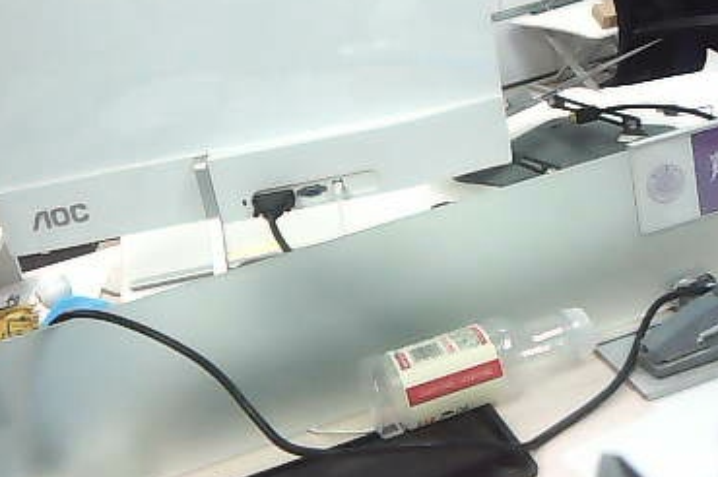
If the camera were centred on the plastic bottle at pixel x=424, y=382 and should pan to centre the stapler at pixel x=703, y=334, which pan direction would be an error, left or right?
Left.
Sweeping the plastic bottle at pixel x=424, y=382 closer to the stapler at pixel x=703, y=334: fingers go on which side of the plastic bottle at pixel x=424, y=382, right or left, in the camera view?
Left.
